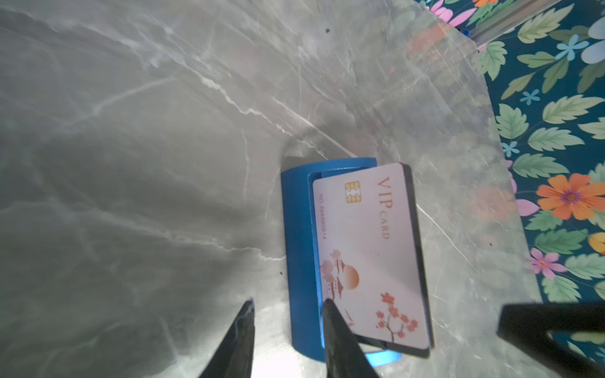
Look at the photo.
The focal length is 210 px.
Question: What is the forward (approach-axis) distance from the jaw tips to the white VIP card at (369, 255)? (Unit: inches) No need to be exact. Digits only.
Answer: 1

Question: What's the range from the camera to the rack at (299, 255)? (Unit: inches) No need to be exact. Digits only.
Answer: 5

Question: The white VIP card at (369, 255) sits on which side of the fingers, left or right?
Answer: right

